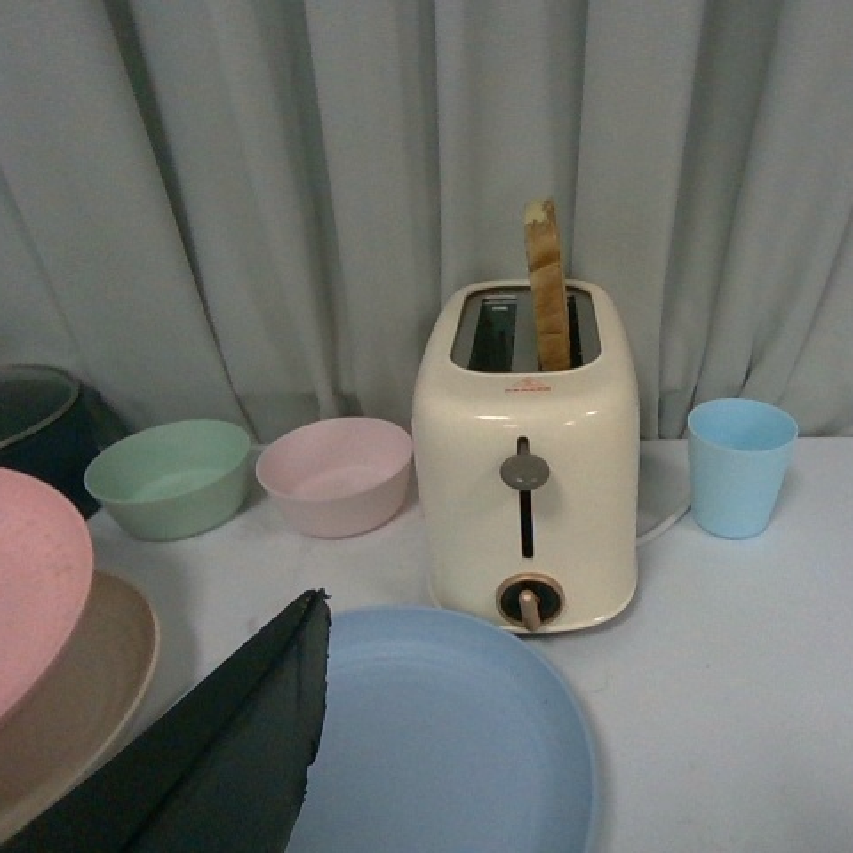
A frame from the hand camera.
By how much should the gripper move forward to bring its tips level with the toaster? 0.233m.
What is the distance that the fingertips are from the blue plate located at (454,747)? 0.309m.
What is the remaining forward travel for the fingers to reach the pink plate located at (27,546)? 0.236m.
Is the toaster leftward or rightward of the gripper? Left.
Looking down from my wrist, is the pink plate located at (27,546) off to my left? True or false? True.
